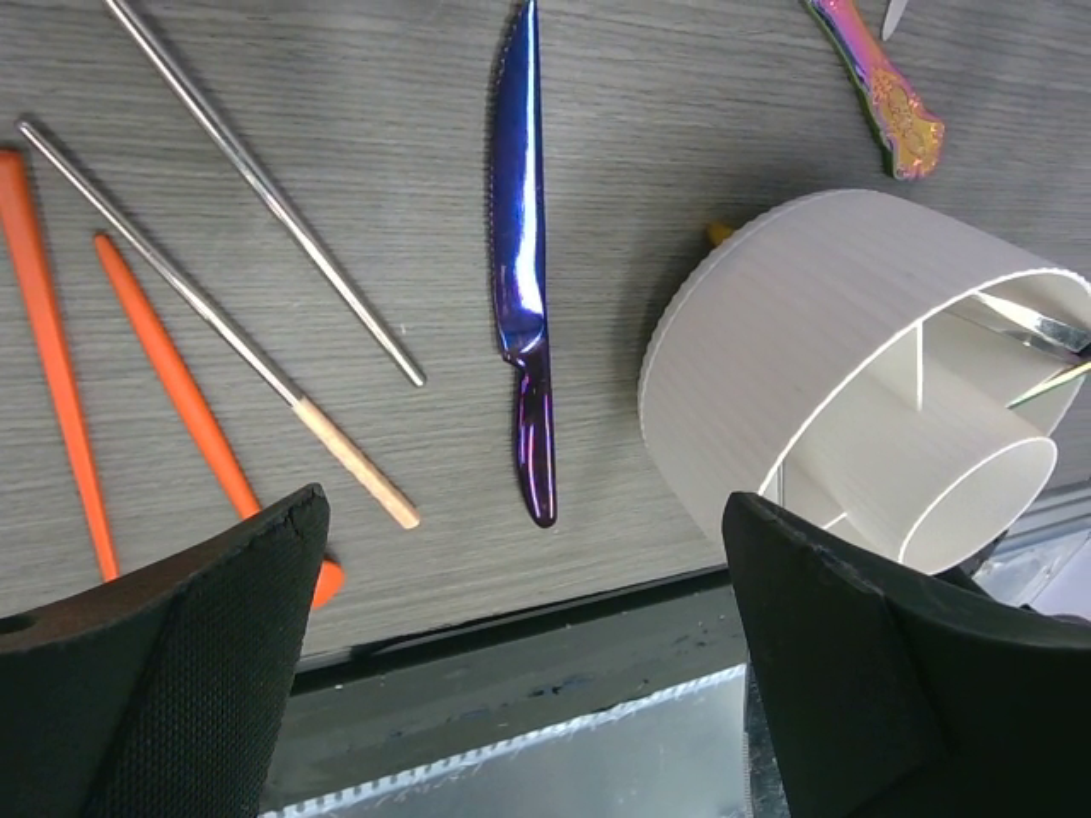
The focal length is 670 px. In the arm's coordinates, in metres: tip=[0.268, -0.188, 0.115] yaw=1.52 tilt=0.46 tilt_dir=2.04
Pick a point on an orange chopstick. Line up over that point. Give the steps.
Orange chopstick: pixel (17, 200)
Where the gripper would land: (413, 295)
Offset right in the image ~ -0.095 m
Offset up in the image ~ 0.047 m
Image right, in the arm's axes = (cos(yaw), sin(yaw)) = (cos(1.52), sin(1.52)) = (0.051, 0.999)
Image up, in the arm's axes = (-sin(yaw), cos(yaw)) = (-0.999, 0.051)
Move = offset right * image right + offset up * image up = -0.095 * (0.051, 0.999) + 0.047 * (-0.999, 0.051) = (-0.052, -0.093) m
New position = tip + move = (0.268, -0.188) + (-0.052, -0.093) = (0.216, -0.281) m
Distance to move = sqrt((-0.052)**2 + (-0.093)**2) = 0.107 m
Lined up before the move (within 0.02 m)? 0.107 >= 0.02, so no
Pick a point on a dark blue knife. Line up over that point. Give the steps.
Dark blue knife: pixel (517, 94)
Where the gripper would land: (413, 295)
Offset right in the image ~ 0.036 m
Offset up in the image ~ 0.061 m
Image right, in the arm's axes = (cos(yaw), sin(yaw)) = (cos(1.52), sin(1.52)) = (0.051, 0.999)
Image up, in the arm's axes = (-sin(yaw), cos(yaw)) = (-0.999, 0.051)
Move = offset right * image right + offset up * image up = 0.036 * (0.051, 0.999) + 0.061 * (-0.999, 0.051) = (-0.059, 0.039) m
New position = tip + move = (0.268, -0.188) + (-0.059, 0.039) = (0.209, -0.149) m
Distance to move = sqrt((-0.059)**2 + 0.039**2) = 0.071 m
Lined up before the move (within 0.02 m)? 0.071 >= 0.02, so no
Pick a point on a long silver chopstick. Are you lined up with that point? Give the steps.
Long silver chopstick: pixel (179, 84)
Where the gripper would land: (413, 295)
Offset right in the image ~ -0.052 m
Offset up in the image ~ 0.070 m
Image right, in the arm's axes = (cos(yaw), sin(yaw)) = (cos(1.52), sin(1.52)) = (0.051, 0.999)
Image up, in the arm's axes = (-sin(yaw), cos(yaw)) = (-0.999, 0.051)
Move = offset right * image right + offset up * image up = -0.052 * (0.051, 0.999) + 0.070 * (-0.999, 0.051) = (-0.073, -0.048) m
New position = tip + move = (0.268, -0.188) + (-0.073, -0.048) = (0.195, -0.236) m
Distance to move = sqrt((-0.073)**2 + (-0.048)**2) = 0.087 m
Lined up (within 0.02 m)? 0.087 >= 0.02, so no
